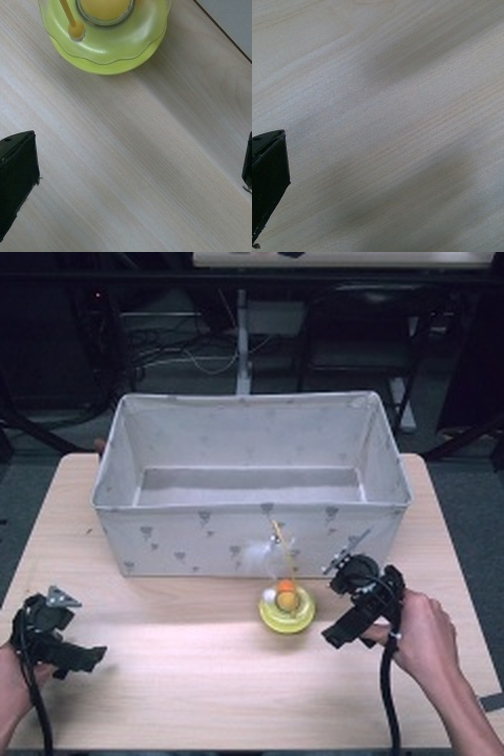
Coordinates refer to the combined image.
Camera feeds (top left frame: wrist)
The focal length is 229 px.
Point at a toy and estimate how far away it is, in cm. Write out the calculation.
Location: (108, 36)
Opposite edges: (49, 37), (163, 37)
Span in pixels = 163 - 49 = 114 px
Real span ~ 7.4 cm
Distance = focal length * real span / span in pixels = 229 * 7.4 / 114 = 14.9 cm
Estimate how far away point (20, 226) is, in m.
0.196
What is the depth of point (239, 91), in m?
0.199
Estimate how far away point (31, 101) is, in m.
0.196
